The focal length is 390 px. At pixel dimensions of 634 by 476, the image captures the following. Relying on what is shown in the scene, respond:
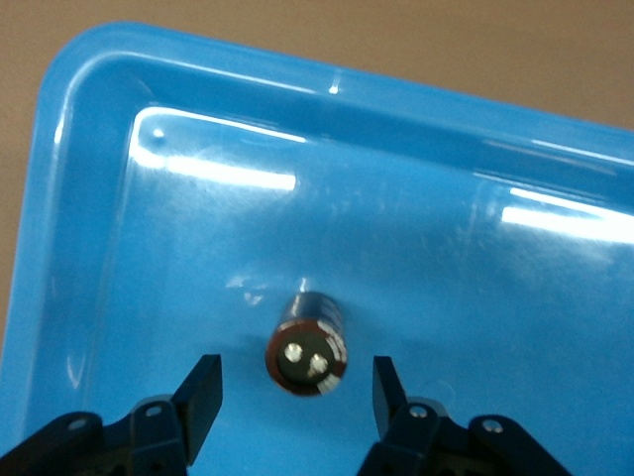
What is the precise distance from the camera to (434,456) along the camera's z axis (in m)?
0.103

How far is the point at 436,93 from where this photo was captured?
5.69 inches

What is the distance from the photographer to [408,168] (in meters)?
0.179

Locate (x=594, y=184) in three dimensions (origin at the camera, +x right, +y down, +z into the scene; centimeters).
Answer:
(11.9, -2.5, 16.4)

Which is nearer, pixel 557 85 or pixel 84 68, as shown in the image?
pixel 84 68

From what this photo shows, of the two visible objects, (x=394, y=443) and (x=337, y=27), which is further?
(x=337, y=27)

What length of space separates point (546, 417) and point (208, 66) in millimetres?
223

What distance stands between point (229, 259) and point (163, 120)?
0.236ft

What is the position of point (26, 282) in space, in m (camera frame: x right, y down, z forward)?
(-0.123, 0.017, 0.160)

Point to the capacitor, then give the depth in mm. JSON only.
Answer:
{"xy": [309, 342], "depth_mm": 142}

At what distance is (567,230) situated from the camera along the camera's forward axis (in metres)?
0.180

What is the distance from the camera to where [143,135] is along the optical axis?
18.0 cm

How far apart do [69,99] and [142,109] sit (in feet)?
0.103

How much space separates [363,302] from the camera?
18.6 cm

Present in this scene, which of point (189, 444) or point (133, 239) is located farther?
point (133, 239)

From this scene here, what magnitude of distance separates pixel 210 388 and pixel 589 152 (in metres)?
0.169

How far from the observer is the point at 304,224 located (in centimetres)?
18.3

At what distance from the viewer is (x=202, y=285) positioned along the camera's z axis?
18.7cm
